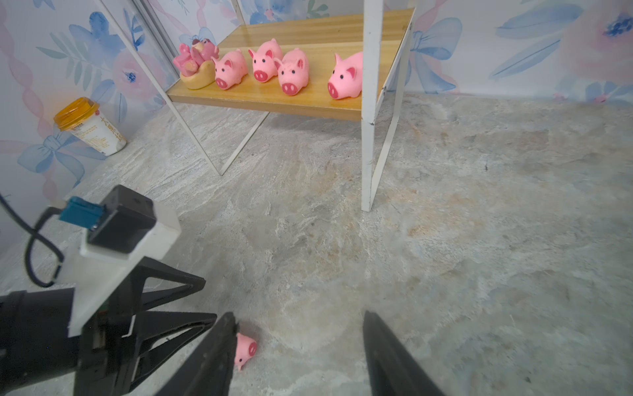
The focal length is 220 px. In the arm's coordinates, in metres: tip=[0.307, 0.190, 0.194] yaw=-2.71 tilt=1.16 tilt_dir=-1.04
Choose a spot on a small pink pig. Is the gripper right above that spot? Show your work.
Small pink pig: at (346, 80)
Going straight down, the gripper lands at: (340, 365)
Gap right in the image ≈ 0.038 m
Gap up in the image ≈ 0.172 m
Image right, in the arm's axes = (cos(yaw), sin(yaw)) = (cos(-2.71), sin(-2.71)) = (-0.908, -0.418)
Image up, in the arm's axes = (-sin(yaw), cos(yaw)) = (0.418, -0.908)
Move = gap right × image right + gap up × image up = 0.038 × (-0.908, -0.418) + 0.172 × (0.418, -0.908) = (0.037, -0.172) m
Goal = tip + move = (0.307, 0.190) + (0.037, -0.172) = (0.344, 0.018) m
Length of the move = √(0.037² + (-0.172)²) = 0.176 m
Lined up (within 0.02 m)? 0.176 ≥ 0.02, so no
